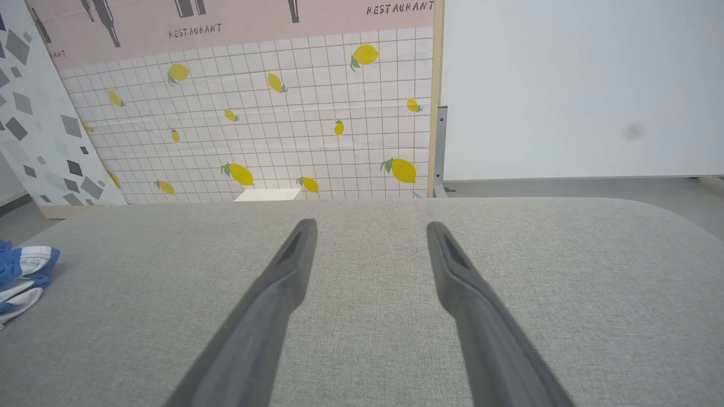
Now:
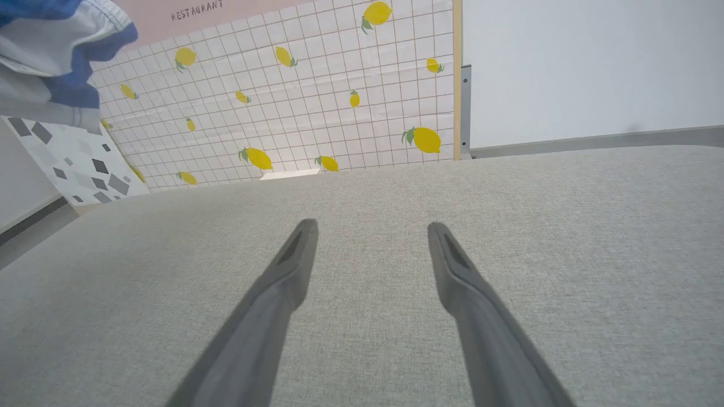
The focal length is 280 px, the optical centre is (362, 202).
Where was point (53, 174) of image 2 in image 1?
[22, 172]
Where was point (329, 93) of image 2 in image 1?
[315, 120]
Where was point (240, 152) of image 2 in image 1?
[222, 167]
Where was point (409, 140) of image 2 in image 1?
[388, 169]
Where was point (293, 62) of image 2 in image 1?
[283, 88]
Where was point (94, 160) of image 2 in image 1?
[69, 162]
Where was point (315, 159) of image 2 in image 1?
[297, 180]
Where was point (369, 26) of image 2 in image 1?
[357, 64]
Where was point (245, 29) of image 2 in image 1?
[241, 53]
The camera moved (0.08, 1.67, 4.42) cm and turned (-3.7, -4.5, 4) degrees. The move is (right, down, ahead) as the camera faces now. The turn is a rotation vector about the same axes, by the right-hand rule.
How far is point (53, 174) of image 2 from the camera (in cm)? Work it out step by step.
Same point in image 1: (22, 172)
Lens distortion: too large to triangulate
Depth ≈ 120.4 cm
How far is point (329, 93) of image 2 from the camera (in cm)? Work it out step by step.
Same point in image 1: (315, 120)
Lens distortion: small
With the camera's turn undone = (315, 120) rotated by (3.7, 4.5, -4) degrees = (330, 104)
Shift in y = 104 − 93 = 11 px
Pixels from centre = 104 − 202 = -98 px
Depth = (focal length × move down − pixels from centre × move ahead) / shift = (280 × 1.67 − (-98) × 4.42) / 11 = (467.6 − (-433.16)) / 11 = 900.76 / 11 = 81.9 cm
